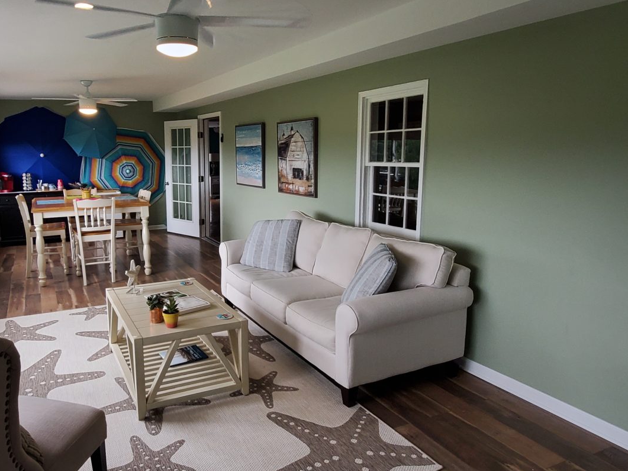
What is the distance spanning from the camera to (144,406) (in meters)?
2.42

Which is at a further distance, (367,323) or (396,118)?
(396,118)

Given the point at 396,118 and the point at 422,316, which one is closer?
the point at 422,316

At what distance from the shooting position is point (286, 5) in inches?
105

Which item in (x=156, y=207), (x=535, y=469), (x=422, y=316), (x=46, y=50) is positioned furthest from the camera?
(x=156, y=207)

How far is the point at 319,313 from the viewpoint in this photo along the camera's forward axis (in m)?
2.93

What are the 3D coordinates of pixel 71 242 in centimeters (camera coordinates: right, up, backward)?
(-274, -8, -491)

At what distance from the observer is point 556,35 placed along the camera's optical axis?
2.63 metres

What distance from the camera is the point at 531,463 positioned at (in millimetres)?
2386

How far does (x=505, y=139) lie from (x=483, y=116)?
0.21 m

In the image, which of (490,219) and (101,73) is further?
(101,73)

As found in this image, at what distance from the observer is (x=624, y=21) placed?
7.84 feet

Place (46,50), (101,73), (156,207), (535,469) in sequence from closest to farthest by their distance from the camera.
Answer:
(535,469) → (46,50) → (101,73) → (156,207)

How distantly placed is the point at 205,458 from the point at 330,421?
0.70m

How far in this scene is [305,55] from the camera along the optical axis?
12.3 feet

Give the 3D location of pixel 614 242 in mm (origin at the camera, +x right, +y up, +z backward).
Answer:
(1399, -26, -2544)

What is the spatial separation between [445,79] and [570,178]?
3.32 feet

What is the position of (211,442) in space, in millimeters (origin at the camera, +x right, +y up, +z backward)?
(-519, -1015, -2290)

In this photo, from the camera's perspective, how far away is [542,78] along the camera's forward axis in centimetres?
272

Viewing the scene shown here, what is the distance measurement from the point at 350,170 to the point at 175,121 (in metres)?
4.38

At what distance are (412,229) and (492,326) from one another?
886 mm

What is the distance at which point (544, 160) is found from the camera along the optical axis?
9.07 ft

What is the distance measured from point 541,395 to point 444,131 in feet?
5.48
